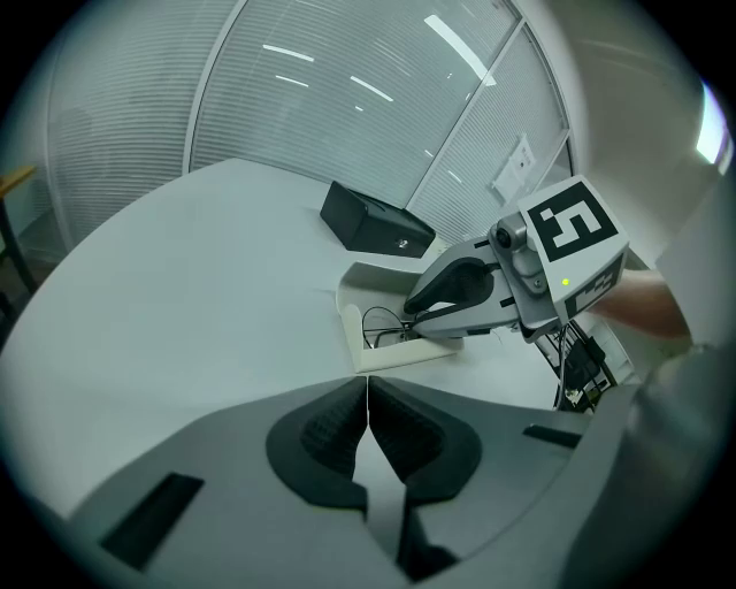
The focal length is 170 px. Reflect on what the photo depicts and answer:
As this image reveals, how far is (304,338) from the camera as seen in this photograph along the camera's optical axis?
0.465 ft

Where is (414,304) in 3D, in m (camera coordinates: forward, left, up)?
(0.198, -0.053, -0.013)

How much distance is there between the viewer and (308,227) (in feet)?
0.98

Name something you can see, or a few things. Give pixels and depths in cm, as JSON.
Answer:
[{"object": "case", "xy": [384, 359], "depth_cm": 13.9}]

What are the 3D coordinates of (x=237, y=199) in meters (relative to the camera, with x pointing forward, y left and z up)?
(0.259, 0.249, 0.177)

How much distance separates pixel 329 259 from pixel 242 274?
4.81 inches

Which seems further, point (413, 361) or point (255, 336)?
point (413, 361)

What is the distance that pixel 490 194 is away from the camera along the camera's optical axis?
1063 mm

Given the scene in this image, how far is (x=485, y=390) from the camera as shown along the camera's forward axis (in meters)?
0.19

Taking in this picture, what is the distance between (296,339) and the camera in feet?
0.45

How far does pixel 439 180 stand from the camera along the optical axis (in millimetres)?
882

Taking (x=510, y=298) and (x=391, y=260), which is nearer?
(x=510, y=298)

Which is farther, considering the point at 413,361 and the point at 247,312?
the point at 413,361

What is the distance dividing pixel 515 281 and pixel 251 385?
0.725 feet

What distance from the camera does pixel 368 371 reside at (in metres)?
0.14

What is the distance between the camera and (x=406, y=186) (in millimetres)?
861

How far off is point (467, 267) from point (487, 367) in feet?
0.57

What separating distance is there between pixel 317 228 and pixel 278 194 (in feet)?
0.56
